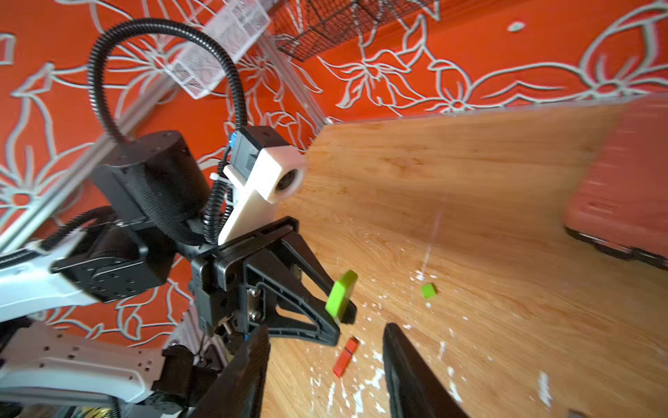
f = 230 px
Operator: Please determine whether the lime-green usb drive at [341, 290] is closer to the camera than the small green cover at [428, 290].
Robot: yes
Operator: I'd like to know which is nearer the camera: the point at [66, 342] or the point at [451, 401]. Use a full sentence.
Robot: Comparing the point at [66, 342] with the point at [451, 401], the nearer to the camera is the point at [451, 401].
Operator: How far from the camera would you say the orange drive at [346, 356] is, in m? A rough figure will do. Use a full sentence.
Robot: From the lens, the orange drive at [346, 356] is about 0.38 m away.
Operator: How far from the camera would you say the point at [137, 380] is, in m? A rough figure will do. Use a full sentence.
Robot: Measured from the camera, the point at [137, 380] is 0.39 m away.
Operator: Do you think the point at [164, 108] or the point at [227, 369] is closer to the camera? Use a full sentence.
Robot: Weighing the point at [164, 108] against the point at [227, 369] for camera distance, the nearer is the point at [227, 369].
